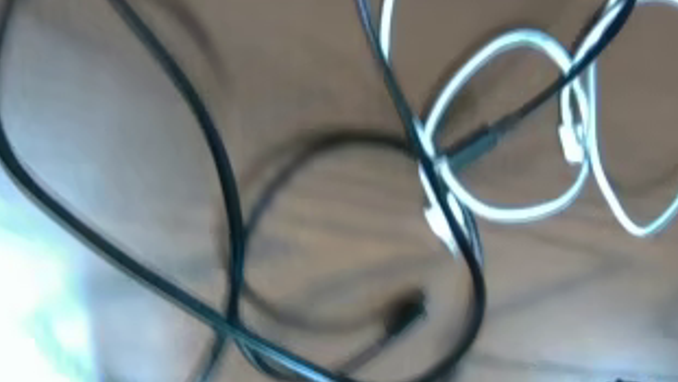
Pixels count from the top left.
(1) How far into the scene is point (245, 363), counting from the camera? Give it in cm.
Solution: 29.4 cm
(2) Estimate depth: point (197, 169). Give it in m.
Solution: 0.258 m
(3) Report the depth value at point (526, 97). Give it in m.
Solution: 0.321 m
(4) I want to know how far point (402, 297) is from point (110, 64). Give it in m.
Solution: 0.165 m
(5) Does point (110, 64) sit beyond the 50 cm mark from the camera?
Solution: no
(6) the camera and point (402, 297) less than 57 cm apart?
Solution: yes
